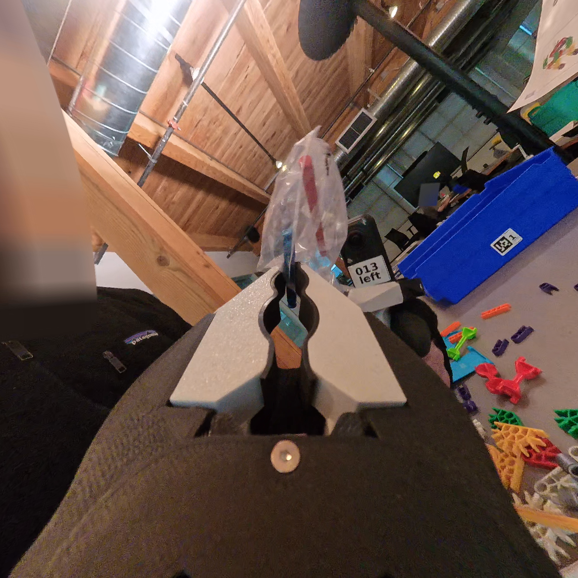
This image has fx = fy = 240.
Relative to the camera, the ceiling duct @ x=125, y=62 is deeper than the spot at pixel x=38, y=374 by 96.9 centimetres.
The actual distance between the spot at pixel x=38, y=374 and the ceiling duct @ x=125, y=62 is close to 163.8 centimetres.
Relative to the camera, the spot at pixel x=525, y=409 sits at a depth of 21.8 centimetres.
